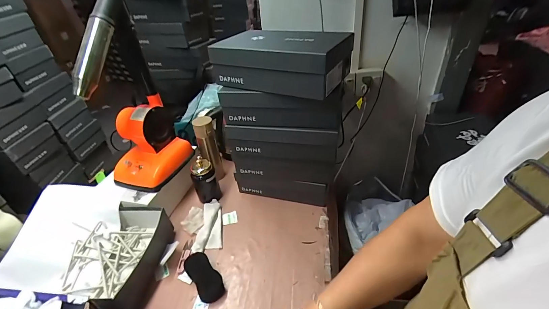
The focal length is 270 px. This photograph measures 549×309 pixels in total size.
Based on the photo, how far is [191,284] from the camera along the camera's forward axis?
67.0 centimetres

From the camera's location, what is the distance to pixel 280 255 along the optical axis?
721 mm

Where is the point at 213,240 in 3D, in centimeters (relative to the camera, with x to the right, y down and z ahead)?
(-17.3, 24.3, 76.2)

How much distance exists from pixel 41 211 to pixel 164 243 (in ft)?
1.120

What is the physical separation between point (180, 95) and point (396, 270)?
3.226ft

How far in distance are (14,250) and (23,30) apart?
632 mm

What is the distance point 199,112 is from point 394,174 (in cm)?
79.0

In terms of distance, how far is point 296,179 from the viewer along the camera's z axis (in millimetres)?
789

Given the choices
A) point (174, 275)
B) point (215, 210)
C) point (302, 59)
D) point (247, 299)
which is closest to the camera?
point (302, 59)

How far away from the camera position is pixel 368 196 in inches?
41.64

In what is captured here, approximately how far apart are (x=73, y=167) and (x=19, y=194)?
18.8cm

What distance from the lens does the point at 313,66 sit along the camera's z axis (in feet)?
1.741

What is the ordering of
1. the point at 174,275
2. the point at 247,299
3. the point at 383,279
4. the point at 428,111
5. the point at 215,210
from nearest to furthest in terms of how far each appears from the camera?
the point at 383,279 < the point at 247,299 < the point at 174,275 < the point at 215,210 < the point at 428,111

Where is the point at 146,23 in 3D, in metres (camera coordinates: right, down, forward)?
(-0.481, -0.495, 1.015)

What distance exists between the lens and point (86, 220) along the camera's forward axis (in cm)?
77.2

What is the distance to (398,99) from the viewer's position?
3.093 feet

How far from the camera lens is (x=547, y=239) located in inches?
7.29

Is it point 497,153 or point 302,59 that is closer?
point 497,153

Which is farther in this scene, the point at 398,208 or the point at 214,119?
the point at 214,119

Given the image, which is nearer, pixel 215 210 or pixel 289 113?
pixel 289 113

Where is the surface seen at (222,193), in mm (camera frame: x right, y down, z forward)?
(-179, 133, 919)

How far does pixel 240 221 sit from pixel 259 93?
0.402 meters

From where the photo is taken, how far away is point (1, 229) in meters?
0.662
